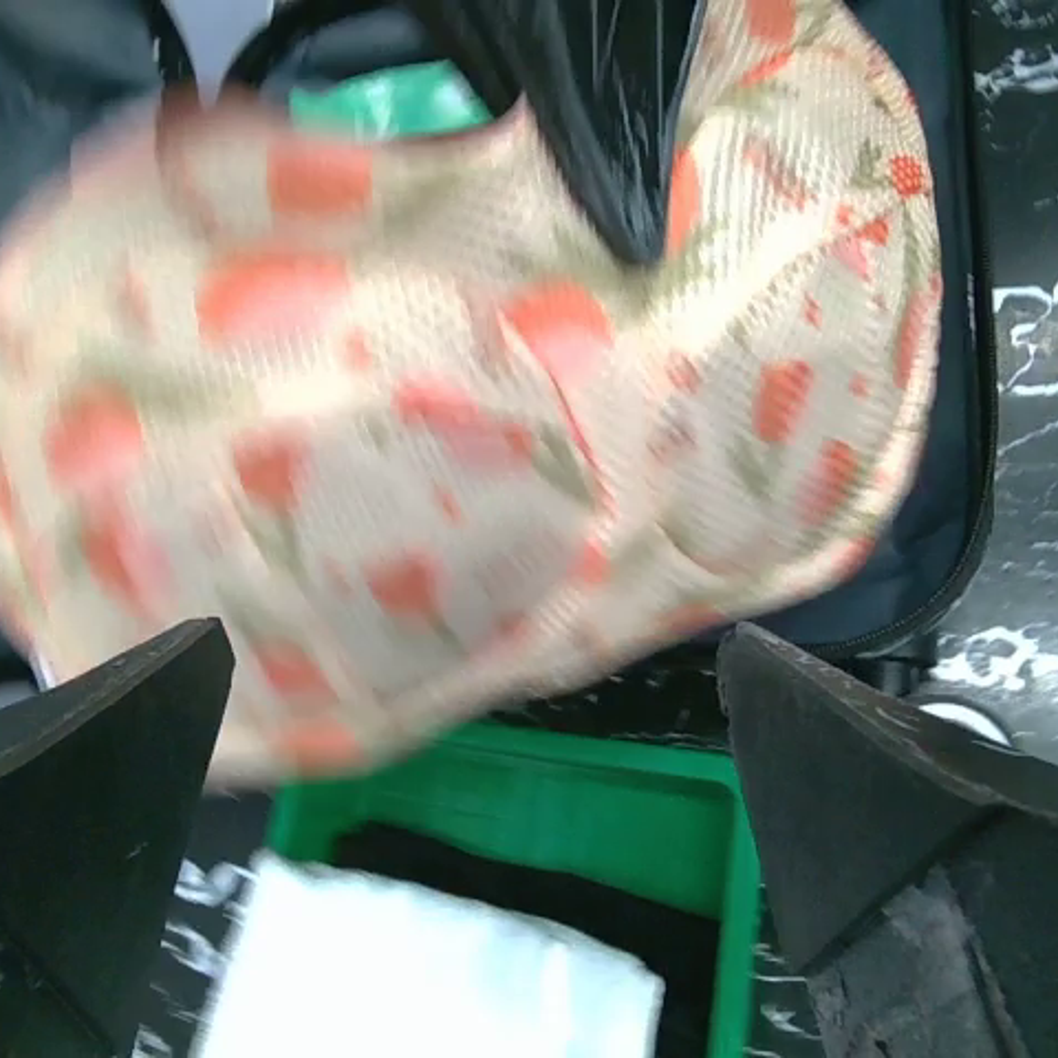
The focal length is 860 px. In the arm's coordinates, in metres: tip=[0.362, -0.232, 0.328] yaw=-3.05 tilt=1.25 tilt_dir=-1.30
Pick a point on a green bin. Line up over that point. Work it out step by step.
Green bin: pixel (646, 821)
Spot straight below the gripper: (779, 772)
Error right in the picture ~ -0.065 m
Error up in the picture ~ -0.022 m
Picture right, in the arm's axes = (cos(yaw), sin(yaw)) = (cos(-3.05), sin(-3.05)) = (-0.996, -0.091)
Picture up, in the arm's axes = (-sin(yaw), cos(yaw)) = (0.091, -0.996)
Move = error right * picture right + error up * picture up = -0.065 * (-0.996, -0.091) + (-0.022) * (0.091, -0.996) = (0.063, 0.028) m
New position = tip + move = (0.362, -0.232) + (0.063, 0.028) = (0.425, -0.204) m
Distance to move = sqrt(0.063**2 + 0.028**2) = 0.069 m
Already lined up (within 0.02 m)? 0.069 >= 0.02, so no
